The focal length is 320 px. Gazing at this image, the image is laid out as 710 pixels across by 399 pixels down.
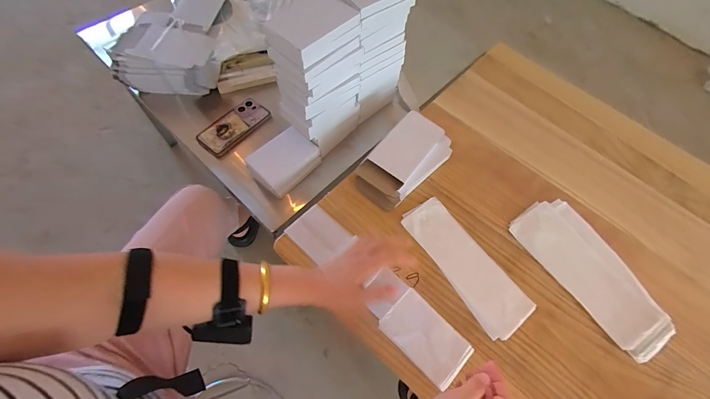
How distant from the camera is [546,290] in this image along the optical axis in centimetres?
55.3

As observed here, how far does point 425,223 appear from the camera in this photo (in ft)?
1.948

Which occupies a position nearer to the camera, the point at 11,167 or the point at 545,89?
the point at 545,89

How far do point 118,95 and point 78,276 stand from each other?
4.997 feet

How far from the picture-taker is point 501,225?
23.77 inches

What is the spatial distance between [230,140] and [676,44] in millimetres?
2253

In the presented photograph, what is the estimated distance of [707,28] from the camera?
1.590 metres

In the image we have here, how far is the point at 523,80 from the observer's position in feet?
2.399

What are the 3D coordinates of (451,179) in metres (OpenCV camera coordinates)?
(0.192, -0.040, 0.638)

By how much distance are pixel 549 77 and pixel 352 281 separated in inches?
25.39

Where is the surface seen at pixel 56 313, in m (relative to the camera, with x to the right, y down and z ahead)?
(-0.231, 0.088, 0.248)

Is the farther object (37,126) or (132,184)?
(37,126)

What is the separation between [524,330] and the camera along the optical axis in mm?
522

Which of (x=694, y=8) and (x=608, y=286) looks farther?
(x=694, y=8)

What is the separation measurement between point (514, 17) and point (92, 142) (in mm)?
2112

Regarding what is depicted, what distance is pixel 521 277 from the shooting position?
0.562 metres

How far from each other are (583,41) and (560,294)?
1.784 meters

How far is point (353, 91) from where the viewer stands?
24.54 inches

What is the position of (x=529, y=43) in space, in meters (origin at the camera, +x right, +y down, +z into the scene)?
(0.891, -0.797, 1.637)

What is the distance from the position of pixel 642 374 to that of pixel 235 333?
61.9 cm

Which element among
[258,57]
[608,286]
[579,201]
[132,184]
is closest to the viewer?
[608,286]

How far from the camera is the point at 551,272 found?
1.854ft

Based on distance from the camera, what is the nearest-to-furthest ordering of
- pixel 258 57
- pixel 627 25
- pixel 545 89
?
pixel 545 89 → pixel 258 57 → pixel 627 25
